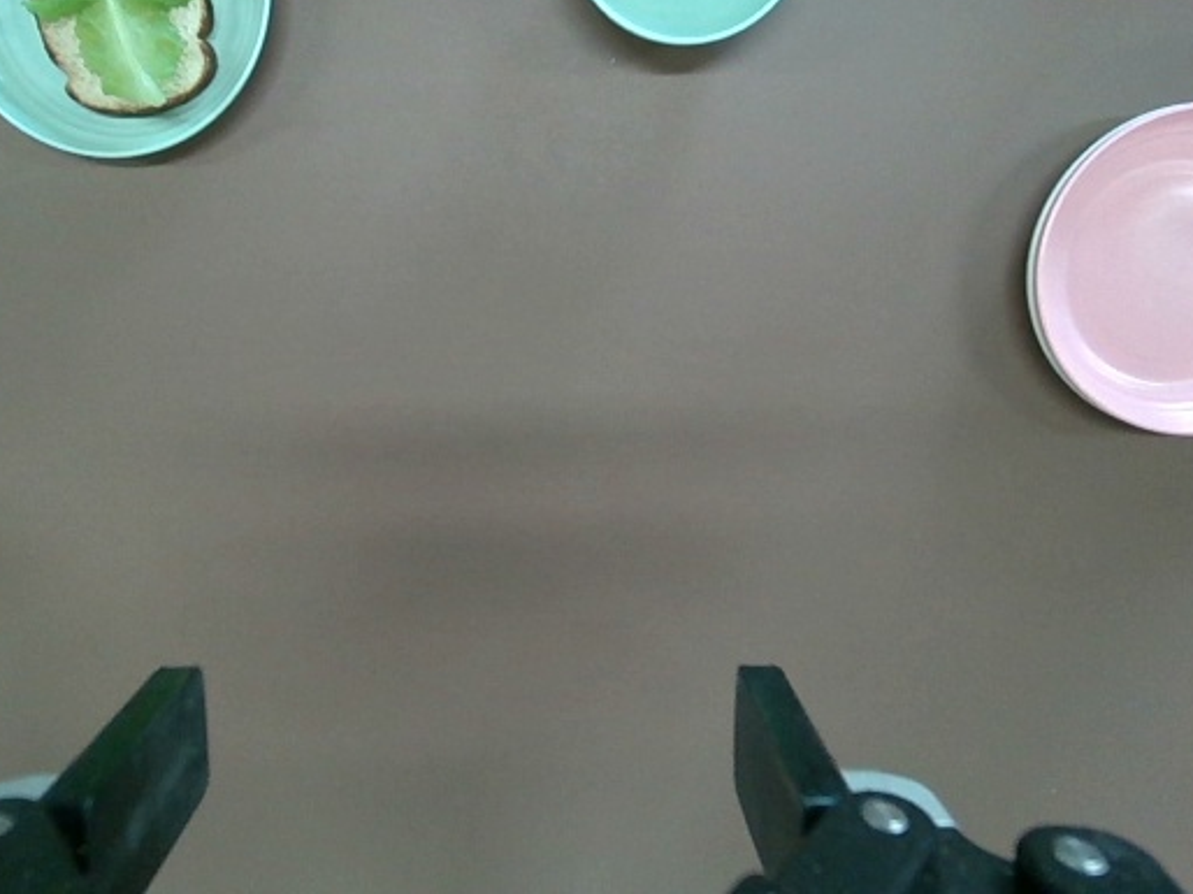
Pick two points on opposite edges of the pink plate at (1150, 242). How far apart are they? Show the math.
True span ≈ 18.6 cm
Edge pixels: (1146, 117), (1146, 428)
Apparent span = 428 - 117 = 311 px
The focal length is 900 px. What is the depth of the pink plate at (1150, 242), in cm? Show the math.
Distance = focal length * true span / apparent span = 900 * 18.6 / 311 = 53.8 cm
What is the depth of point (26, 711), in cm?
61.5
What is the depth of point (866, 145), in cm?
55.3
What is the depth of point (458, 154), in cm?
55.9
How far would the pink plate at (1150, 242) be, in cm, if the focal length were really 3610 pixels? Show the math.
Distance = focal length * true span / apparent span = 3610 * 18.6 / 311 = 215.9 cm
